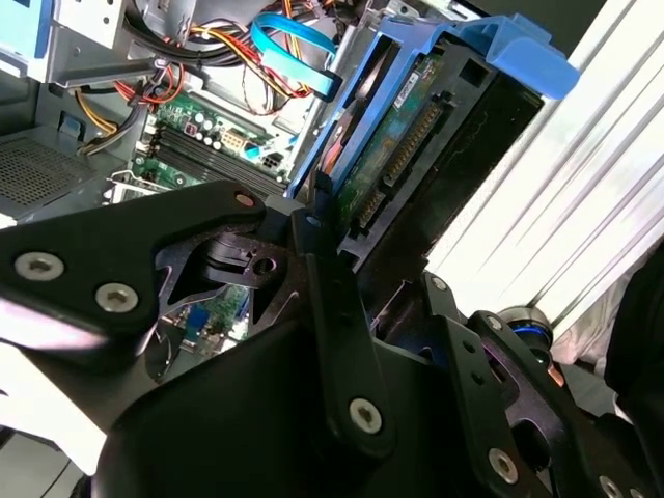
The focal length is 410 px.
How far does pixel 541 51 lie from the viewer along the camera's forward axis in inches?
3.61

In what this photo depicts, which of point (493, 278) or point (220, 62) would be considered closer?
point (220, 62)

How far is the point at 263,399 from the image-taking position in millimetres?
68

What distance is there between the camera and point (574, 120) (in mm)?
376

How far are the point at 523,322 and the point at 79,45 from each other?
469 mm

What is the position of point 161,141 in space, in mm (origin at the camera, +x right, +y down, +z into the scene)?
(-164, -102, 395)

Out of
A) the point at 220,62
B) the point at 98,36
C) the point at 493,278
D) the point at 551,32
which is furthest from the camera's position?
the point at 493,278

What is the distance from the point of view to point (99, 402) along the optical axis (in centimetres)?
6.3

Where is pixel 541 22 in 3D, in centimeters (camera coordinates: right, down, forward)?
(10.1, -10.8, 19.5)

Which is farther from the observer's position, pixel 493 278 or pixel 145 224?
pixel 493 278

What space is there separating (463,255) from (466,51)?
367 millimetres

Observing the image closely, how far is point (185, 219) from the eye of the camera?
0.091 meters

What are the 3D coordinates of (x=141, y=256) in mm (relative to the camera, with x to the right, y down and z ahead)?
(-35, 2, 76)

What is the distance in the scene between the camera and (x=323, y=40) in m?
0.264

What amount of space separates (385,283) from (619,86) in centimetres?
36.6

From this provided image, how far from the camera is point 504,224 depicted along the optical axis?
16.83 inches

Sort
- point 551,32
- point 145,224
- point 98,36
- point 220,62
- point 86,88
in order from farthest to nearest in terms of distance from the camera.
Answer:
1. point 86,88
2. point 220,62
3. point 98,36
4. point 551,32
5. point 145,224

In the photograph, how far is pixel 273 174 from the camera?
40.1 cm

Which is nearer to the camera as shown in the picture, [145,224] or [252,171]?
[145,224]

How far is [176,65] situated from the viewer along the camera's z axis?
0.369 metres

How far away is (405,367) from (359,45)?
196 mm

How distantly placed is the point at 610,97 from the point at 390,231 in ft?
1.183

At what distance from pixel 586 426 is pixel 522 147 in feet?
1.153
